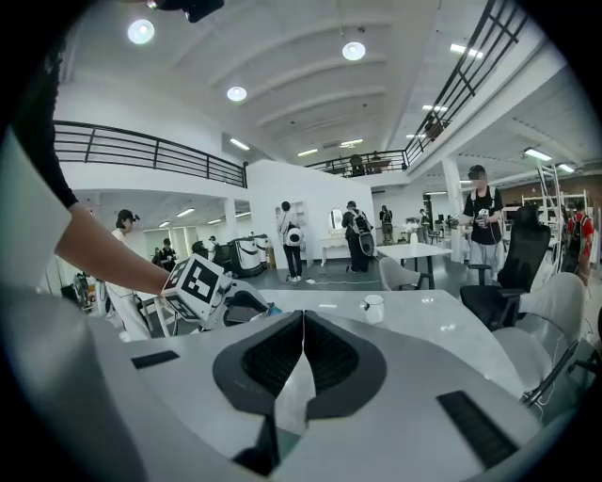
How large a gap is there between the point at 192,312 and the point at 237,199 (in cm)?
496.4

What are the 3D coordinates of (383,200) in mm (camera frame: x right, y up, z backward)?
(3481, 1776, -5579)

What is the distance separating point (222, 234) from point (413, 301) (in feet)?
25.844

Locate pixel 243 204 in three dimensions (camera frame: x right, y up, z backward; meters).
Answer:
(-2.387, 1.476, -5.312)

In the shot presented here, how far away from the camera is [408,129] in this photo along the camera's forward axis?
4800 mm

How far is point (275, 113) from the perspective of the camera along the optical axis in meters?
4.955

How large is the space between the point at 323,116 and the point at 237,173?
4.745 metres

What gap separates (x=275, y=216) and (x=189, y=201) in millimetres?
2988

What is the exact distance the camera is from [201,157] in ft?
10.915

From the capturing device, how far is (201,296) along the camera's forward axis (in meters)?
0.177

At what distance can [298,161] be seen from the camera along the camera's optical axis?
810.9 centimetres

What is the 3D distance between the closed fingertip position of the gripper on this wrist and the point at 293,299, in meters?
0.738

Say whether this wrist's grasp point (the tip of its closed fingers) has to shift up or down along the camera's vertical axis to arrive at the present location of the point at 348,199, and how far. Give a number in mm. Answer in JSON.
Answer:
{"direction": "up", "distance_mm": 1279}

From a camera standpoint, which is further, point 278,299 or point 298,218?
point 298,218

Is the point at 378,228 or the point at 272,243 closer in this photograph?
the point at 272,243

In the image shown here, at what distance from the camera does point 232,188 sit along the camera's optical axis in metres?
4.216

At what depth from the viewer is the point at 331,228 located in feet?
13.567

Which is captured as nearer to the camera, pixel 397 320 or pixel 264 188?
pixel 397 320

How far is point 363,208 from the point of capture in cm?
379.4

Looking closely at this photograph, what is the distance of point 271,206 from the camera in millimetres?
4575

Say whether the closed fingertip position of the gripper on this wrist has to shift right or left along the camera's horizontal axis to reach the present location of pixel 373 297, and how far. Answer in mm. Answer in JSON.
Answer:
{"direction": "right", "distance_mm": 293}

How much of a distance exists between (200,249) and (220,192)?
8.249 ft

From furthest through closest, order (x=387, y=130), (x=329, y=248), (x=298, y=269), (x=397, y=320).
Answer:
(x=387, y=130) → (x=329, y=248) → (x=298, y=269) → (x=397, y=320)

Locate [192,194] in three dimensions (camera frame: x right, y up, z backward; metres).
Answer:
(-2.933, 1.257, -3.104)

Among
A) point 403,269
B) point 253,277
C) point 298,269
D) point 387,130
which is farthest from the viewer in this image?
point 387,130

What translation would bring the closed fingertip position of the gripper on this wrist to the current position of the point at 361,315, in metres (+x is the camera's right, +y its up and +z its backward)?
(0.260, -0.267, -0.443)

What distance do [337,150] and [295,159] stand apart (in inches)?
101.42
